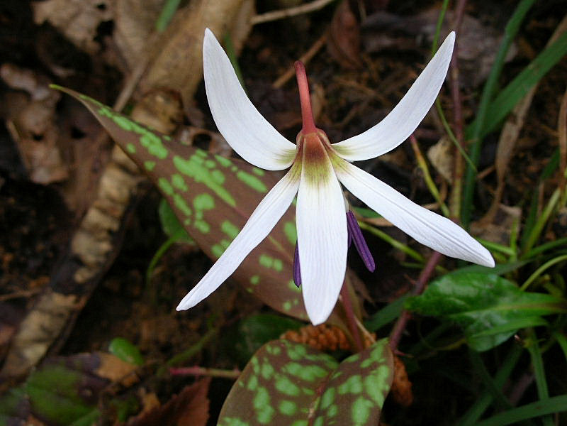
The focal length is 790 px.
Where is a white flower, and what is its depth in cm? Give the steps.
Position in the image: (324, 180)
Endpoints: (211, 112), (492, 259)
Size in pixels = √((492 - 211)² + (259 - 112)²) = 317 px
Physical size ≈ 5.1 cm
Distance = focal length · physical size / size in pixels = 790 · 5.1 / 317 = 12.7 cm
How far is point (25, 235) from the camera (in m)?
0.206
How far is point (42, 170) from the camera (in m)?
0.208
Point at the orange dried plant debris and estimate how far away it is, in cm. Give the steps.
Position in the image: (320, 337)
Endpoints: (283, 333), (348, 341)
Size in pixels = √((348 - 283)² + (341 - 333)²) = 65 px
Physical size ≈ 1.4 cm
Distance = focal length · physical size / size in pixels = 790 · 1.4 / 65 = 17.0 cm
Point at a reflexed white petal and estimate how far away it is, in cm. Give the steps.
Position in the image: (321, 238)
Endpoints: (320, 145), (322, 321)
Size in pixels = √((322 - 320)² + (321 - 145)²) = 176 px
Physical size ≈ 2.8 cm
Distance = focal length · physical size / size in pixels = 790 · 2.8 / 176 = 12.6 cm
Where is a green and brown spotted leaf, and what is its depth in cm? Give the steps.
Position in the image: (213, 204)
Endpoints: (54, 85), (345, 328)
Size in pixels = √((345 - 54)² + (328 - 85)²) = 379 px
Physical size ≈ 7.5 cm
Distance = focal length · physical size / size in pixels = 790 · 7.5 / 379 = 15.6 cm
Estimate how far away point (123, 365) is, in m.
0.180
